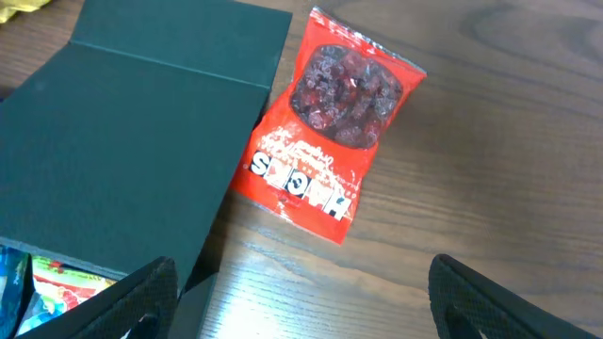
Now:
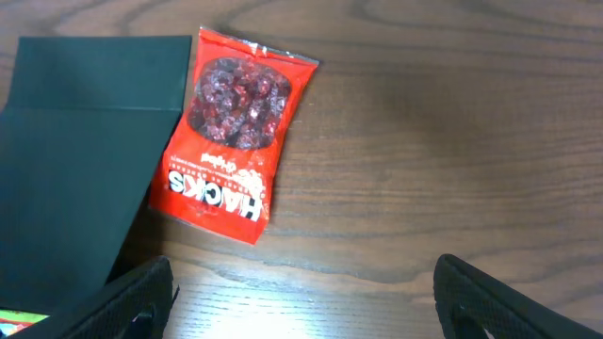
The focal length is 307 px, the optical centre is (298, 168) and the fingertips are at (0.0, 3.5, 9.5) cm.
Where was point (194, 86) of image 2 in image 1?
[301, 68]
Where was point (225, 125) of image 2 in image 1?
[328, 116]
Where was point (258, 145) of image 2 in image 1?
[359, 143]
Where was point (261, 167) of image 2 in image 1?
[358, 166]
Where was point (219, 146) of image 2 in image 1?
[318, 136]
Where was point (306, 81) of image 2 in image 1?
[413, 89]
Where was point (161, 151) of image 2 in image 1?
[251, 128]
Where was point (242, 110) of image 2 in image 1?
[347, 104]
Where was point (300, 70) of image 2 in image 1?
[411, 76]
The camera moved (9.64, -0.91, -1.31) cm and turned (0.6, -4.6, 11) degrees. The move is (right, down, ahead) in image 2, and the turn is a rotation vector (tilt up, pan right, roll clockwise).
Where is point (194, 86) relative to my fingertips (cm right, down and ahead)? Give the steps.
Same point in image 1: (301, 68)
Lens distortion: small
Without the rotation = (301, 68) rotated by (-0.6, 4.6, -11) degrees = (307, 70)
Disparity in x = 307 - 194 = 113 px
Pixels from centre = 307 - 298 = 9 px
Depth = (focal length × move right - pixels from centre × move ahead) / disparity = (307 × 9.64 - 9 × (-1.31)) / 113 = (2959.48 - (-11.79)) / 113 = 2971.27 / 113 = 26.3 cm
Right of the camera = (x - centre x) × depth / focal length = (194 - 298) × 26.3 / 307 = -8.9 cm
Down from the camera = (y - centre y) × depth / focal length = (86 - 168) × 26.3 / 307 = -7.0 cm
Offset = (right, down, depth) - fingertips = (-8.9, -7.0, 26.3) - (0.0, 3.5, 9.5) = (-8.9, -10.5, 16.8) cm
Between the fingers? no
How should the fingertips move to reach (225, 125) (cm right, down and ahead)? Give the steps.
Same point in image 1: (328, 116)
Lens distortion: small
Without the rotation = (328, 116) rotated by (-0.6, 4.6, -11) degrees = (343, 112)
Disparity in x = 343 - 225 = 118 px
Pixels from centre = 343 - 298 = 45 px
Depth = (focal length × move right - pixels from centre × move ahead) / disparity = (307 × 9.64 - 45 × (-1.31)) / 118 = (2959.48 - (-58.95)) / 118 = 3018.43 / 118 = 25.6 cm
Right of the camera = (x - centre x) × depth / focal length = (225 - 298) × 25.6 / 307 = -6.1 cm
Down from the camera = (y - centre y) × depth / focal length = (125 - 168) × 25.6 / 307 = -3.6 cm
Offset = (right, down, depth) - fingertips = (-6.1, -3.6, 25.6) - (0.0, 3.5, 9.5) = (-6.1, -7.1, 16.1) cm
Between the fingers? no
